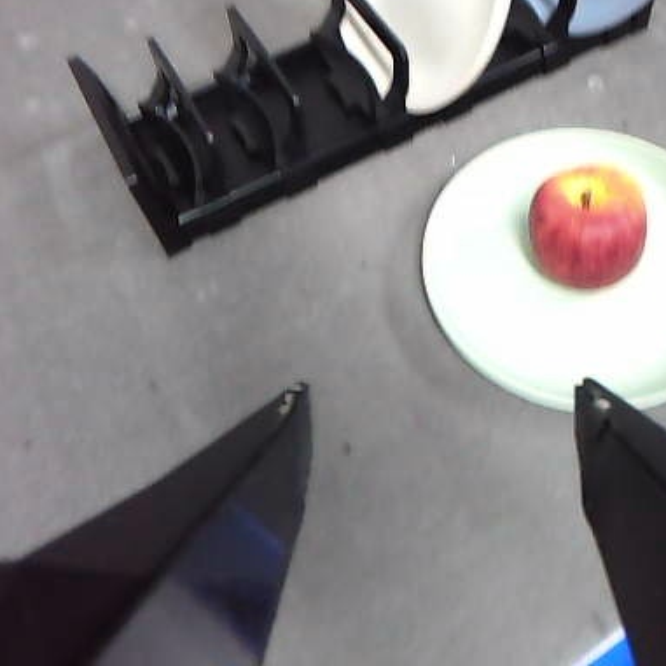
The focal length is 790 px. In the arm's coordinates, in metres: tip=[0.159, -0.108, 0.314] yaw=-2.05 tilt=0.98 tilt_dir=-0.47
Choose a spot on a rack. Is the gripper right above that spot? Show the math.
Rack: pixel (208, 154)
Spot straight below the gripper: below the image
Error right in the image ≈ -0.155 m
Error up in the image ≈ 0.288 m
Image right, in the arm's axes = (cos(yaw), sin(yaw)) = (cos(-2.05), sin(-2.05)) = (-0.461, -0.887)
Image up, in the arm's axes = (-sin(yaw), cos(yaw)) = (0.887, -0.461)
Move = error right × image right + error up × image up = -0.155 × (-0.461, -0.887) + 0.288 × (0.887, -0.461) = (0.327, 0.005) m
New position = tip + move = (0.159, -0.108) + (0.327, 0.005) = (0.486, -0.103) m
Distance to move = √(0.327² + 0.005²) = 0.327 m
Lined up (within 0.02 m)? 0.327 ≥ 0.02, so no
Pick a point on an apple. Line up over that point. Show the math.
Apple: pixel (589, 207)
Spot straight below the gripper: below the image
Error right in the image ≈ 0.081 m
Error up in the image ≈ 0.237 m
Image right, in the arm's axes = (cos(yaw), sin(yaw)) = (cos(-2.05), sin(-2.05)) = (-0.461, -0.887)
Image up, in the arm's axes = (-sin(yaw), cos(yaw)) = (0.887, -0.461)
Move = error right × image right + error up × image up = 0.081 × (-0.461, -0.887) + 0.237 × (0.887, -0.461) = (0.173, -0.181) m
New position = tip + move = (0.159, -0.108) + (0.173, -0.181) = (0.332, -0.289) m
Distance to move = √(0.173² + (-0.181)²) = 0.250 m
Lined up to begin with (within 0.02 m)? 0.250 ≥ 0.02, so no
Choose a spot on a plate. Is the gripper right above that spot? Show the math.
Plate: pixel (651, 334)
Spot straight below the gripper: below the image
Error right in the image ≈ 0.118 m
Error up in the image ≈ 0.180 m
Image right, in the arm's axes = (cos(yaw), sin(yaw)) = (cos(-2.05), sin(-2.05)) = (-0.461, -0.887)
Image up, in the arm's axes = (-sin(yaw), cos(yaw)) = (0.887, -0.461)
Move = error right × image right + error up × image up = 0.118 × (-0.461, -0.887) + 0.180 × (0.887, -0.461) = (0.105, -0.188) m
New position = tip + move = (0.159, -0.108) + (0.105, -0.188) = (0.264, -0.296) m
Distance to move = √(0.105² + (-0.188)²) = 0.215 m
Lined up (within 0.02 m)? 0.215 ≥ 0.02, so no
